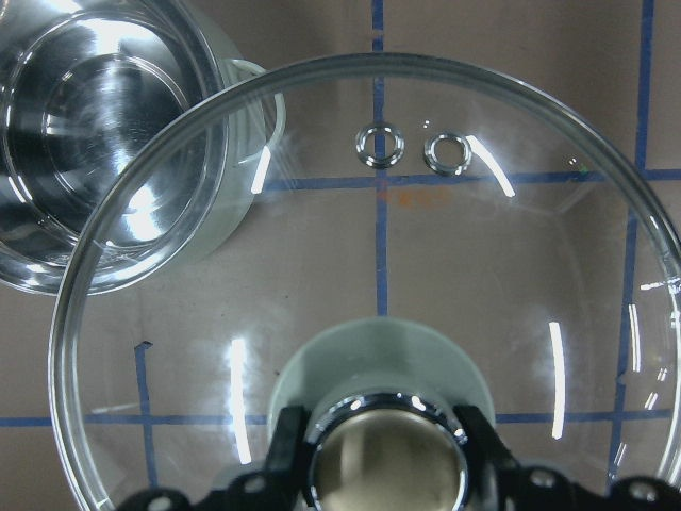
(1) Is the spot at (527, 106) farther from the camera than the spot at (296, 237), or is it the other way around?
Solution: The spot at (296, 237)
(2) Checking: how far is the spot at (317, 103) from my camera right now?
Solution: 0.452 m
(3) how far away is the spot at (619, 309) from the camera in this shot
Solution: 0.466 m
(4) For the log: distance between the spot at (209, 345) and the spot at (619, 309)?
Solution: 0.397 m
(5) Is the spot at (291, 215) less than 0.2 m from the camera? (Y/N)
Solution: N
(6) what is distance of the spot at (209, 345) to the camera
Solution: 0.494 m
